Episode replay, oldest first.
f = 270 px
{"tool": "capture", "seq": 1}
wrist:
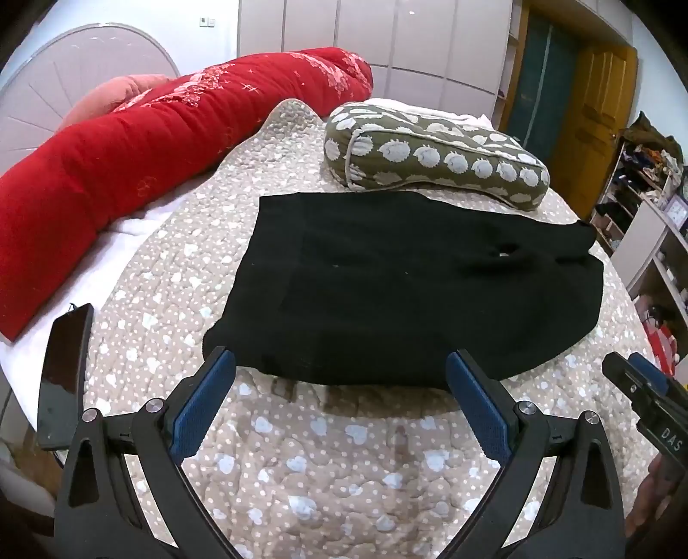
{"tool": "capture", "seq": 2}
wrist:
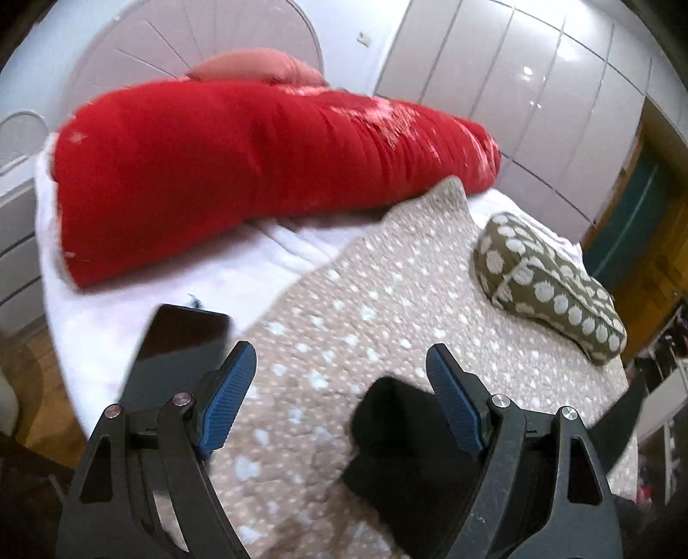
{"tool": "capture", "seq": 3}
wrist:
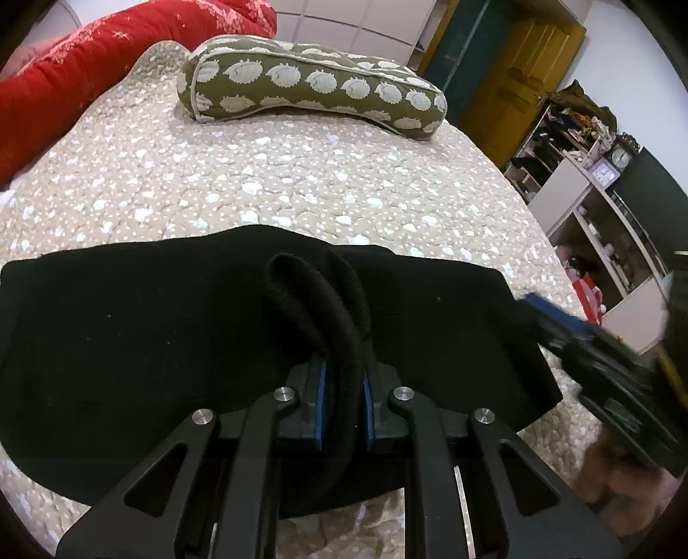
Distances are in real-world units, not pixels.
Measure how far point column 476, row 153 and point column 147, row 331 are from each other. approx. 633 mm
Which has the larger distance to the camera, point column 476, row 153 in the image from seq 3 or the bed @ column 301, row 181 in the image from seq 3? point column 476, row 153 in the image from seq 3
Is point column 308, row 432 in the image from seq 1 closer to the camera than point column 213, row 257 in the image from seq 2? yes
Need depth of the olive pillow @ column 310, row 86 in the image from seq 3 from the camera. approx. 273 mm
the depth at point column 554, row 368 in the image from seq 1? approx. 189 mm
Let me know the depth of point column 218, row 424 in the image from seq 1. approx. 150 mm
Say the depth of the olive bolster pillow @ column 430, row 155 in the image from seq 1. approx. 339 mm
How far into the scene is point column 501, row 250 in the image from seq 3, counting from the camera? approx. 262 mm
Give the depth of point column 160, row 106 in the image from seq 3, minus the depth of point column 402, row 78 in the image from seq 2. -1412 mm
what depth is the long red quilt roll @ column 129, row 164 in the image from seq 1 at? approx. 250 mm
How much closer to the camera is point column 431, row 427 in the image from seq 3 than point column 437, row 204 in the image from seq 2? 452 mm
